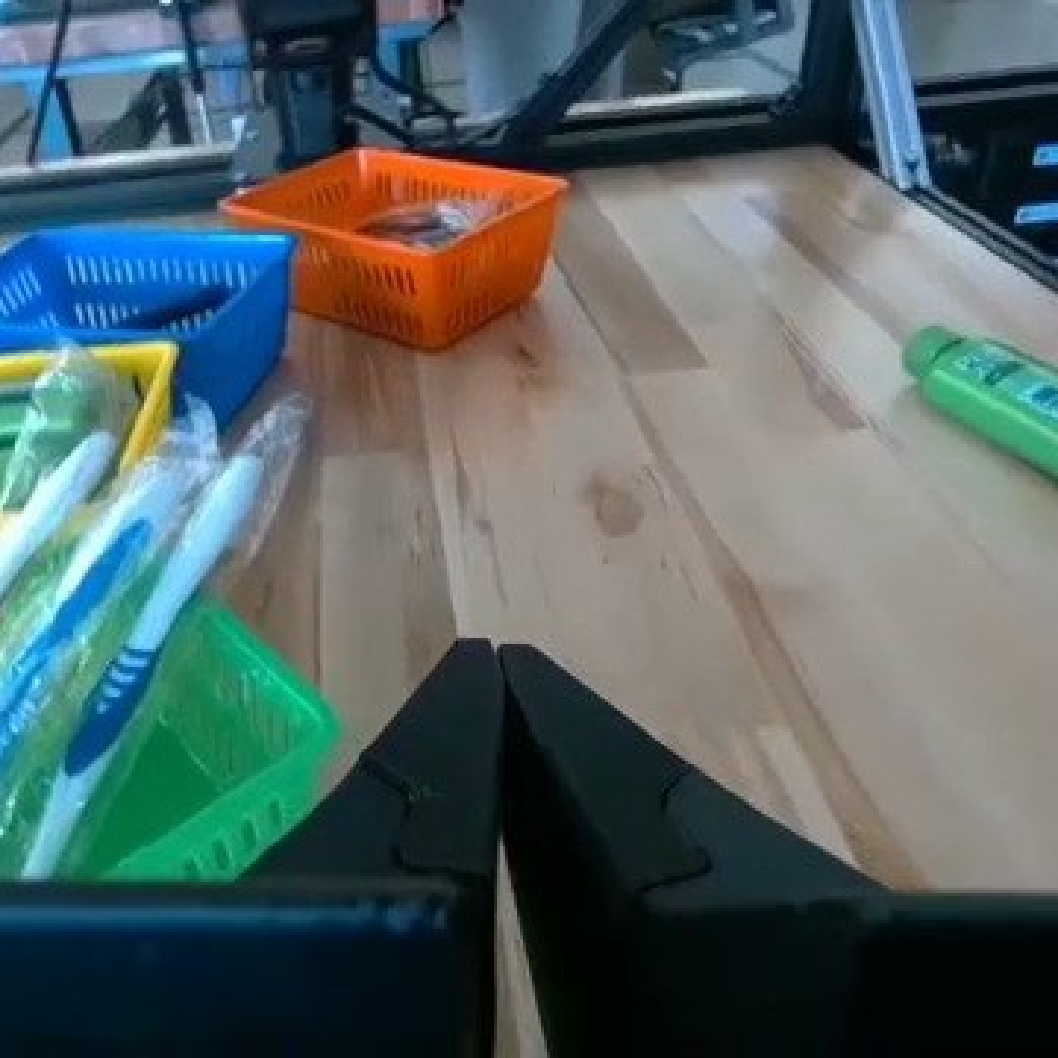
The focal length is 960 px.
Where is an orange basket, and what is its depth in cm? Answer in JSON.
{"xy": [415, 295], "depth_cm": 43.4}
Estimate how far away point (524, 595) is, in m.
0.31
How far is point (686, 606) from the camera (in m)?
0.30
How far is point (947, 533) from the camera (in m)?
0.32
